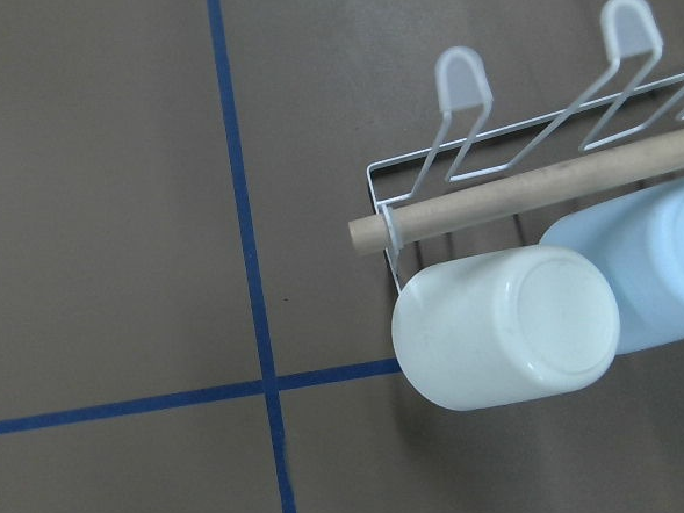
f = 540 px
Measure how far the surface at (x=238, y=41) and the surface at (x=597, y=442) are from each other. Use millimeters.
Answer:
370
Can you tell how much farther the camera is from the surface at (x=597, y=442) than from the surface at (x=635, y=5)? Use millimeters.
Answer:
136
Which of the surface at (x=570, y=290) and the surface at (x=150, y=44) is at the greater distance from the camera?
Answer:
surface at (x=150, y=44)
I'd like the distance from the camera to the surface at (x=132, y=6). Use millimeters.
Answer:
403
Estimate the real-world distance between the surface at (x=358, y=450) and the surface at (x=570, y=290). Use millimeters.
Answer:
211
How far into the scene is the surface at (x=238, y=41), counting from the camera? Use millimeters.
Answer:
391
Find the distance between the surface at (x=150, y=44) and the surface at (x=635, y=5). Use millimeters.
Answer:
325
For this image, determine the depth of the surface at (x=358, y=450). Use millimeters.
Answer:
363
